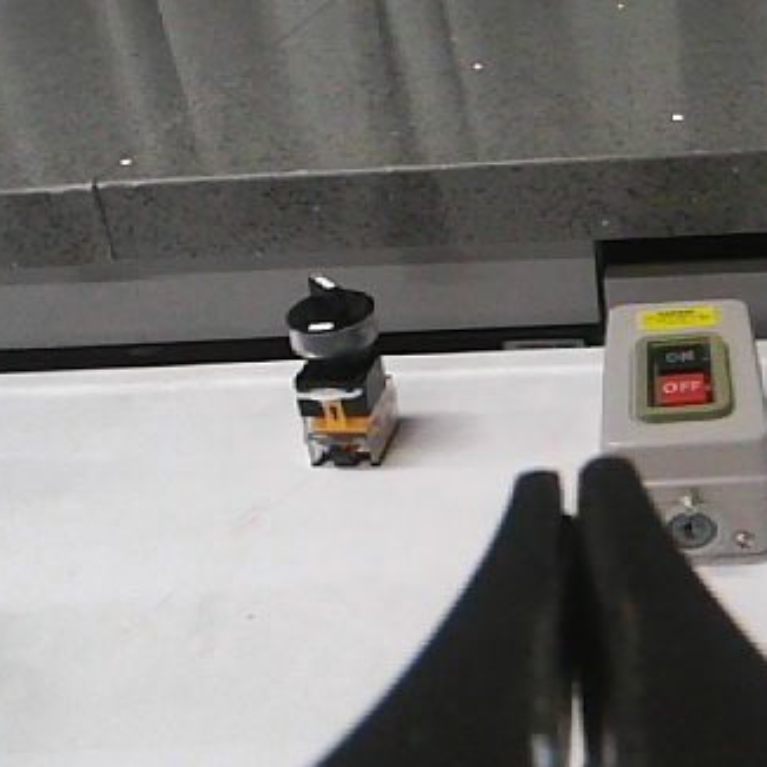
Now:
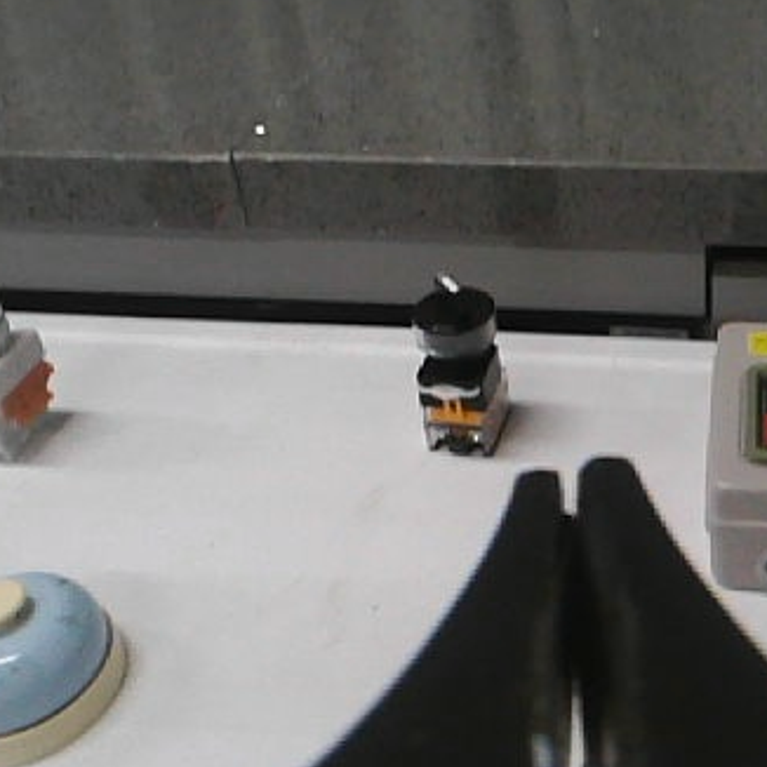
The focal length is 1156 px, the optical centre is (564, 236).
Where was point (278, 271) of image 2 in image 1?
[152, 312]
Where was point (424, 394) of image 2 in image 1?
[302, 401]
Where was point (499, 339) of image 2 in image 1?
[385, 356]
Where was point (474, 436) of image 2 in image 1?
[359, 446]
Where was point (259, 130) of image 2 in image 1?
[126, 162]
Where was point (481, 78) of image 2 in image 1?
[360, 108]
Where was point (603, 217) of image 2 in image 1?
[486, 220]
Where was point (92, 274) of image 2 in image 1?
out of view
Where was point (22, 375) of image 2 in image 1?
out of view
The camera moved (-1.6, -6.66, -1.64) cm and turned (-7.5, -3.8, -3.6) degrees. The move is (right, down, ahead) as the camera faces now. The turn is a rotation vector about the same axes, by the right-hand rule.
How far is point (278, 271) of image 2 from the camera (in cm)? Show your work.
Same point in image 1: (152, 312)
Lens distortion: small
With the camera's turn undone = (152, 312) rotated by (7.5, 3.8, 3.6) degrees = (237, 137)
Disparity in y = 137 − 271 = -134 px
Pixels from centre = 137 − 236 = -99 px
Depth = (focal length × move down − pixels from centre × move ahead) ÷ disparity = (1156 × (-6.66) − (-99) × (-1.64)) ÷ (-134) = (-7698.96 − 162.36) ÷ (-134) = -7861.32 ÷ (-134) = 58.7 cm
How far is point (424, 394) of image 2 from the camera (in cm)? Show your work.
Same point in image 1: (302, 401)
Lens distortion: small
With the camera's turn undone = (302, 401) rotated by (7.5, 3.8, 3.6) degrees = (379, 234)
Disparity in y = 234 − 394 = -160 px
Pixels from centre = 234 − 236 = -2 px
Depth = (focal length × move down − pixels from centre × move ahead) ÷ disparity = (1156 × (-6.66) − (-2) × (-1.64)) ÷ (-160) = (-7698.96 − 3.28) ÷ (-160) = -7702.24 ÷ (-160) = 48.1 cm
